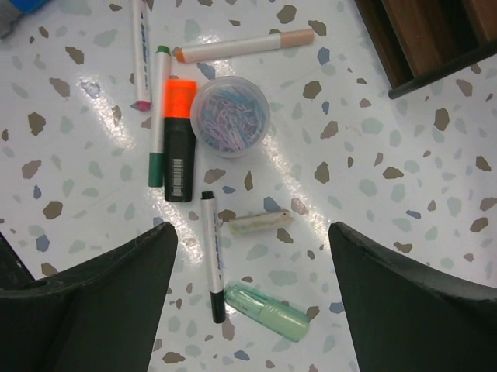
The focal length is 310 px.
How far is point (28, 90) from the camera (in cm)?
26.3
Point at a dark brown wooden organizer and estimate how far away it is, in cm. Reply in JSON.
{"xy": [425, 39], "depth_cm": 23.9}
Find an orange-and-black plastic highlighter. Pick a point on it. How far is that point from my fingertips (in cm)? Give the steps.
Where the fingertips would meet: at (251, 227), depth ~ 14.9 cm
Orange-and-black plastic highlighter: at (182, 91), depth ~ 25.7 cm
Ahead = object depth - fingertip depth = 25.7 - 14.9 = 10.8 cm
Right of the fingertips ~ -6.0 cm
Down from the fingertips ~ -10.2 cm
Distance = sqrt(ahead**2 + right**2 + down**2) = sqrt(10.8**2 + (-6.0)**2 + (-10.2)**2) = 16.0 cm
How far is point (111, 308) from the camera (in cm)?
8.2
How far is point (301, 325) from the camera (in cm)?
28.3
